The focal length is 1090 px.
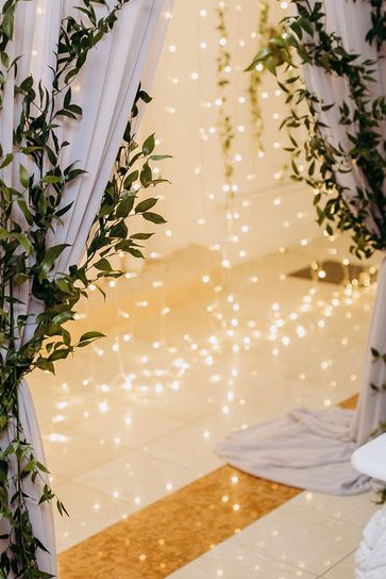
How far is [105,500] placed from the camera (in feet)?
11.5

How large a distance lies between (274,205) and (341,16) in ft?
9.65

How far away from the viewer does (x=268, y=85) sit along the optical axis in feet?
19.5

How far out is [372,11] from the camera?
3.33m

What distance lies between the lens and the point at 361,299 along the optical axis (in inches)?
214

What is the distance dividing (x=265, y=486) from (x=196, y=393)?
2.69ft

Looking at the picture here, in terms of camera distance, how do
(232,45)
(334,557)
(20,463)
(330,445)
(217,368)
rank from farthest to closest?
(232,45) → (217,368) → (330,445) → (334,557) → (20,463)

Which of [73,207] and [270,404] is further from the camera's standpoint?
[270,404]

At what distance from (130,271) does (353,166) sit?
200 cm

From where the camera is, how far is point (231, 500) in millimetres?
3507

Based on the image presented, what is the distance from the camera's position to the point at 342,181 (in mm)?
3460

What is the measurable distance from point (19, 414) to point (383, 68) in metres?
1.75

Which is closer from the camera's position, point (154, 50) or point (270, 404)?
point (154, 50)

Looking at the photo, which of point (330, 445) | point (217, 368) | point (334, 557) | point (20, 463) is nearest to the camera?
point (20, 463)

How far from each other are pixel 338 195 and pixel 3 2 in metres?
1.65

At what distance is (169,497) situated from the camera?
3521 mm

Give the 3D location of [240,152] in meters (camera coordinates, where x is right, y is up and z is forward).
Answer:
(0.26, 0.73, 5.81)

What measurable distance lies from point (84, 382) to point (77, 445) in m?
0.60

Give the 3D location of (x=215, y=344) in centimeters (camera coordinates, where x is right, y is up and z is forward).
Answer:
(10, -24, 487)

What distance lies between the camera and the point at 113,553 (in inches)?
126

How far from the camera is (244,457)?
3.76m

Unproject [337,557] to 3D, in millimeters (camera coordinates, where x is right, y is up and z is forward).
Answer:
(405, -746, 3174)

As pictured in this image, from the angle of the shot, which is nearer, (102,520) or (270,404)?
(102,520)
